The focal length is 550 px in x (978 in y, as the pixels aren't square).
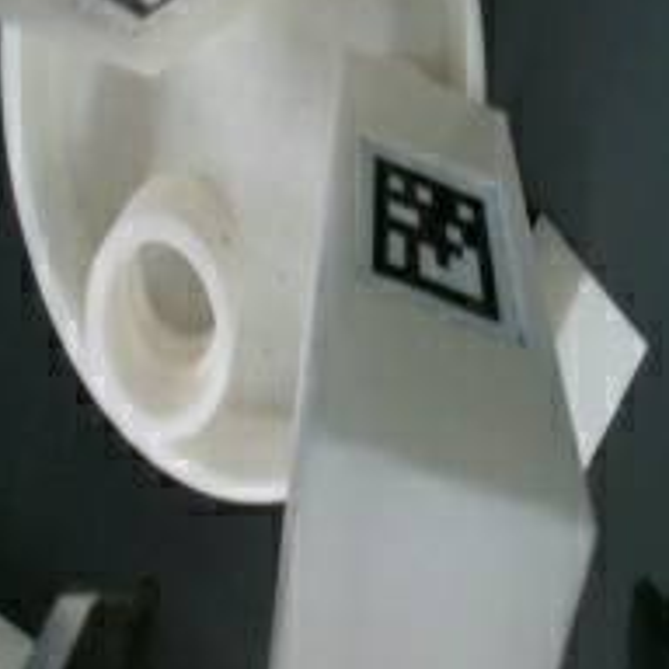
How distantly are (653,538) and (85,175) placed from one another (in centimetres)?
18.3

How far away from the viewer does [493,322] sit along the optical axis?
0.267 ft

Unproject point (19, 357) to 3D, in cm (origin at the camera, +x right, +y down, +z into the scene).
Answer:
(-8.7, 0.4, 15.7)

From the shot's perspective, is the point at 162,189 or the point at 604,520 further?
the point at 604,520

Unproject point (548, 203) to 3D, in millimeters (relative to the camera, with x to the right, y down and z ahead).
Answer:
(60, -21, 153)

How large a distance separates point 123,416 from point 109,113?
0.04m

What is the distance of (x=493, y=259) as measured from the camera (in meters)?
0.09

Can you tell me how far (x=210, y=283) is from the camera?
12.4 cm

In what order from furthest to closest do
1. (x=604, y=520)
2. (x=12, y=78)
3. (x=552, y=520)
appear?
(x=604, y=520)
(x=12, y=78)
(x=552, y=520)

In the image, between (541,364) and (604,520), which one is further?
(604,520)

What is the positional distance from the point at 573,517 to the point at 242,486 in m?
0.10

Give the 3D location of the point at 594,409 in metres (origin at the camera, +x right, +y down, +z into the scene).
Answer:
(0.064, 0.010, 0.132)

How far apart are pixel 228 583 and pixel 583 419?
0.11 m

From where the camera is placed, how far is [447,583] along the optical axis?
67mm

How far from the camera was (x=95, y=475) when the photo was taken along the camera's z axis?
16.6 cm

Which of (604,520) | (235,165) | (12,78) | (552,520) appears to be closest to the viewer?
(552,520)

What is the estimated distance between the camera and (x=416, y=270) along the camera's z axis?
0.08m

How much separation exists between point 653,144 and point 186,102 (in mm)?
126

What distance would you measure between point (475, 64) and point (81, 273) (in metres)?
0.10

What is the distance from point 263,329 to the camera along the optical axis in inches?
5.90

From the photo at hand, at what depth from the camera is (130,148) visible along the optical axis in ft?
0.46

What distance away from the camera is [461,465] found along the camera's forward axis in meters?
0.07

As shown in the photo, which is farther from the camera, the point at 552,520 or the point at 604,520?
the point at 604,520
